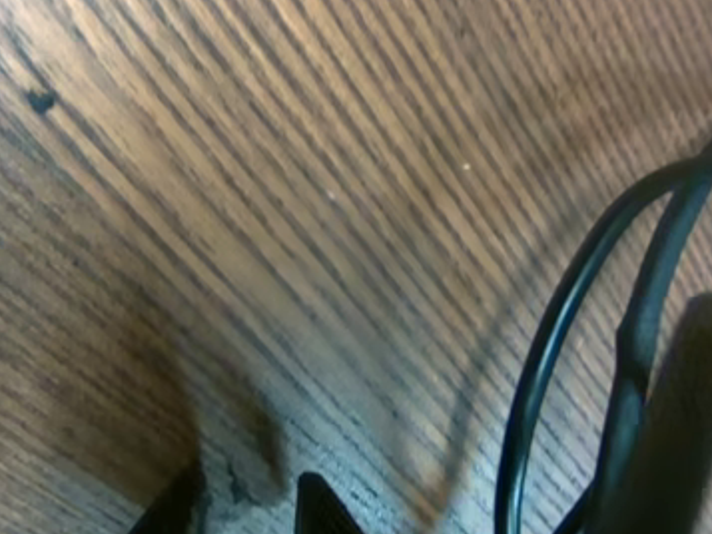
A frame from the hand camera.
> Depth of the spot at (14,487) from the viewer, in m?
0.083
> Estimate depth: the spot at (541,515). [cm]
12.7
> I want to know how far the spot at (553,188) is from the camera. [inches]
4.2
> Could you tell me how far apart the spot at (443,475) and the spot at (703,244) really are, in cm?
6.1
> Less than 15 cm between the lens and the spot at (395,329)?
Yes.
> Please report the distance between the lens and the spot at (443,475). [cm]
11.4
